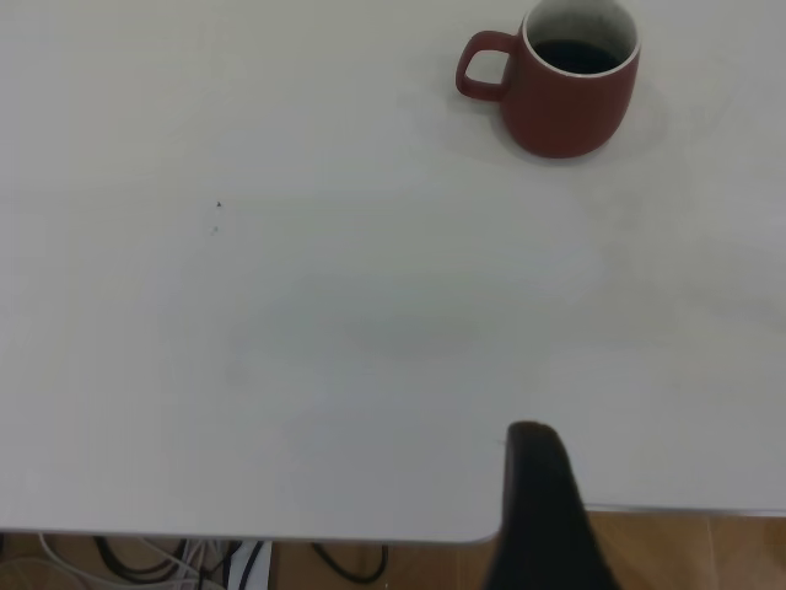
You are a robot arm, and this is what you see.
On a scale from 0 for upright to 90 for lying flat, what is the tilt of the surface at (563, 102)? Roughly 0°
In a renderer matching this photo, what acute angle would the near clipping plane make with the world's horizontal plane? Roughly 26°
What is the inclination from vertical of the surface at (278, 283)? Roughly 90°
